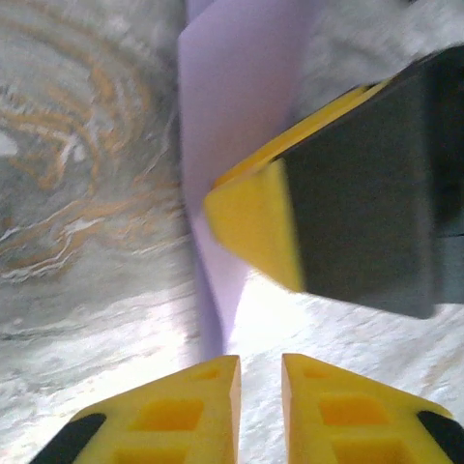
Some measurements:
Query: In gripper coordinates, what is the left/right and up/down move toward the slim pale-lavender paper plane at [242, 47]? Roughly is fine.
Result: Move the gripper 1 cm to the left and 7 cm up.
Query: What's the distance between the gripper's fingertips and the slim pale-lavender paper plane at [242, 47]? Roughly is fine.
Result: Distance is 12 cm.
